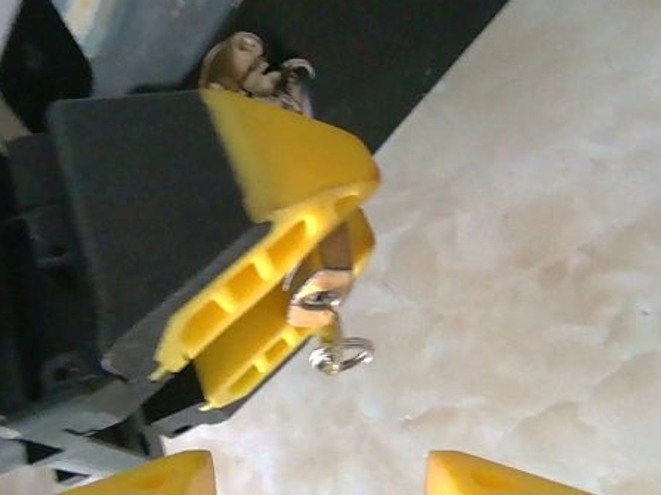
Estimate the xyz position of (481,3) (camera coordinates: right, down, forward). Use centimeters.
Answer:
(4.9, -7.9, 18.9)

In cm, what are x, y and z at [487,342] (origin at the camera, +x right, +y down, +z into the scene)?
(4.9, 2.9, 18.0)

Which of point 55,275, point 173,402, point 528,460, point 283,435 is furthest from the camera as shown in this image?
point 283,435

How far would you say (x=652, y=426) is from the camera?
148mm

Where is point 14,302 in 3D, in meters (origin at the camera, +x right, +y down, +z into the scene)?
(-0.061, 0.011, 0.109)

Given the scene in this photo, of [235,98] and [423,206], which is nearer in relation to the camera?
[235,98]

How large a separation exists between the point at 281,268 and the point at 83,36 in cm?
14.3

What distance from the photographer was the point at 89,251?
0.104 metres

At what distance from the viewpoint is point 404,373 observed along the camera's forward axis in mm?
197

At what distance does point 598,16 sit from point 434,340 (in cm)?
11.2

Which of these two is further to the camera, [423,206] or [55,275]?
[423,206]

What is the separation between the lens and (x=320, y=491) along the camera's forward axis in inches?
8.32

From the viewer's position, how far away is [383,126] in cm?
21.0

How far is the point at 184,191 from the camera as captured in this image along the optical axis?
0.360 feet

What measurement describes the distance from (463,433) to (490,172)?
84 mm

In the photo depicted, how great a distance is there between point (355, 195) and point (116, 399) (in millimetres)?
65

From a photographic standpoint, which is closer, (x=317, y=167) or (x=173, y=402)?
(x=317, y=167)

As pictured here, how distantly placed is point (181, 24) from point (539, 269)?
0.127 m

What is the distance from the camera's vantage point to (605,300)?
0.160 metres

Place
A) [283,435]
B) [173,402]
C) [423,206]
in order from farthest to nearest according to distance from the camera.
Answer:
[283,435]
[423,206]
[173,402]

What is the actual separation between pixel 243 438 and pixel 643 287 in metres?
0.165

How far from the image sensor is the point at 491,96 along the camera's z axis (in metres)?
0.194

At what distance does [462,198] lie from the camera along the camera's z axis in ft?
0.639
